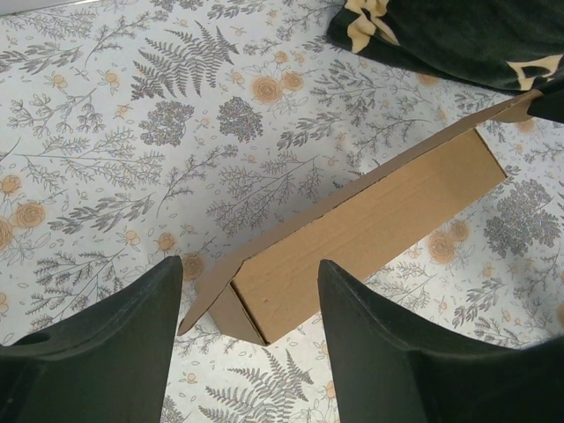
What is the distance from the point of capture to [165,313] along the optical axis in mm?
116

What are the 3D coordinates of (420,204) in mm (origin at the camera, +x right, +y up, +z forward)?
(109, 6, 306)

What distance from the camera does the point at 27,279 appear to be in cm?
36.2

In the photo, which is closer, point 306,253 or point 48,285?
point 306,253

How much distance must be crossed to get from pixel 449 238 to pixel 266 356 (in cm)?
29.9

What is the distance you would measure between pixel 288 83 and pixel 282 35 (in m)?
0.07

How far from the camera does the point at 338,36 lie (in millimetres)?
550

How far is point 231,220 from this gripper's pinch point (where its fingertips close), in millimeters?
299

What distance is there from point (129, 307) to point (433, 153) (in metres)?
0.29

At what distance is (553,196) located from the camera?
61.3 cm

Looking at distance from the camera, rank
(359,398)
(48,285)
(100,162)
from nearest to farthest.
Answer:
1. (359,398)
2. (48,285)
3. (100,162)

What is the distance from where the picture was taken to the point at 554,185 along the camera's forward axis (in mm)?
620

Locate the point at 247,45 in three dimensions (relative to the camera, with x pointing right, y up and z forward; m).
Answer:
(-0.048, 0.224, 0.510)

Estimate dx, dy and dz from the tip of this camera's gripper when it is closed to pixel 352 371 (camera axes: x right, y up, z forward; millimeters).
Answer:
(30, -20, -52)

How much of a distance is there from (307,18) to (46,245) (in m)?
0.46

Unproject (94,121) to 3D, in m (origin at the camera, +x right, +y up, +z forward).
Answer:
(-0.216, 0.104, 0.422)

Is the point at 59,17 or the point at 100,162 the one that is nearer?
the point at 100,162

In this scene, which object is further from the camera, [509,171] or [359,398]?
[509,171]

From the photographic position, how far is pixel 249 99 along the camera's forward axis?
1.611 feet

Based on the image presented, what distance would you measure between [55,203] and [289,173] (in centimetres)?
27.0

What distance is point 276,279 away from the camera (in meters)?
0.25

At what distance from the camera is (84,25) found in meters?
0.45

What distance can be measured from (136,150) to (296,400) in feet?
1.10

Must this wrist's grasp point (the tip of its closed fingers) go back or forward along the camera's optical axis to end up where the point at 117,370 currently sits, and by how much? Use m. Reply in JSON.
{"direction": "back", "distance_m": 0.073}

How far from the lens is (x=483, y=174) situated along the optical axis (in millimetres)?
335

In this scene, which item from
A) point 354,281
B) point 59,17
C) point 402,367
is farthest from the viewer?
point 59,17

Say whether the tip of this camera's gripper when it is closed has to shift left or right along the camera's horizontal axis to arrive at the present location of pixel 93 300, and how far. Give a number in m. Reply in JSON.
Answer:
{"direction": "left", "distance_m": 0.183}
